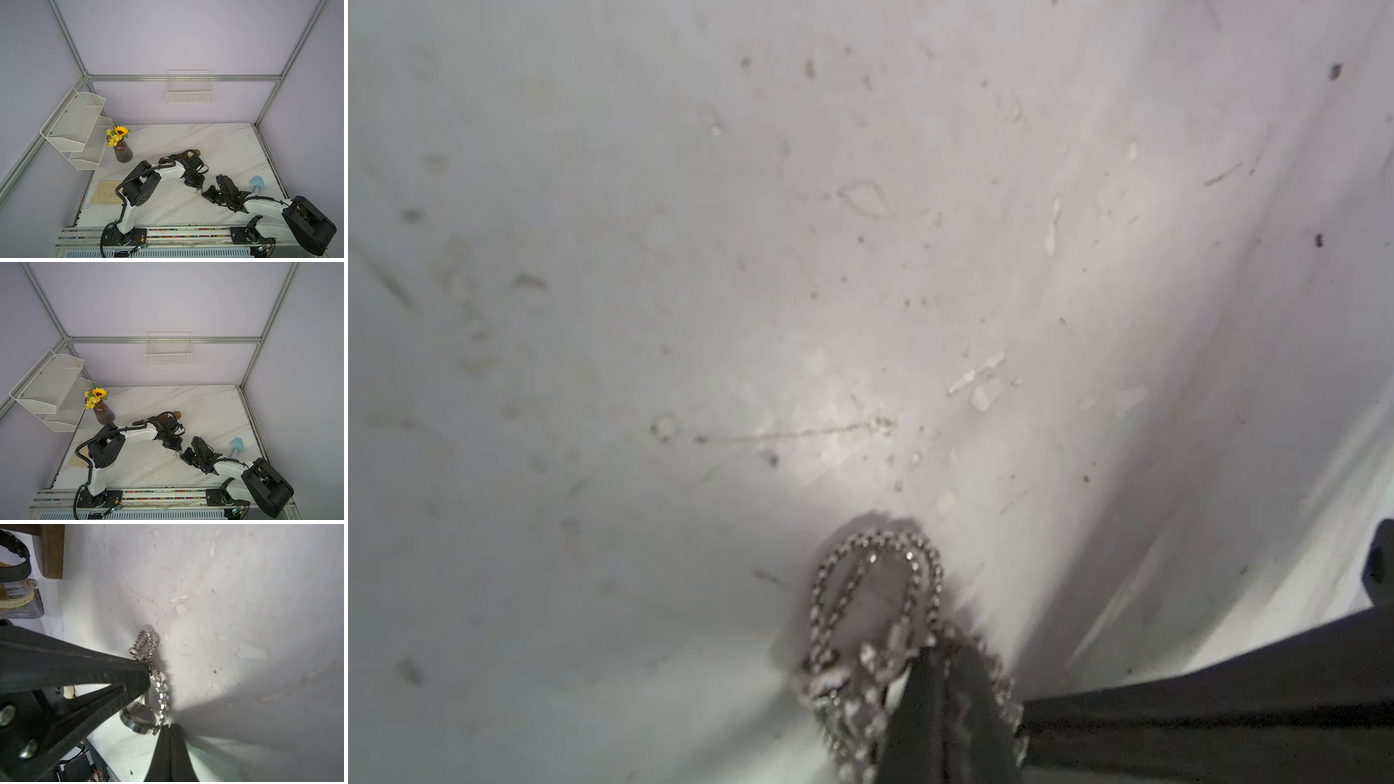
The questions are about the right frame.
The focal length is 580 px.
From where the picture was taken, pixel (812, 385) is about 0.081 m away.
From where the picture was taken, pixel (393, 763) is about 0.075 m away.
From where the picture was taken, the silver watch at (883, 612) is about 0.096 m away.
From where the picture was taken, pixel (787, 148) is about 0.070 m away.
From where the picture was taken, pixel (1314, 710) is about 0.092 m away.
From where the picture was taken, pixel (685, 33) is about 0.062 m away.
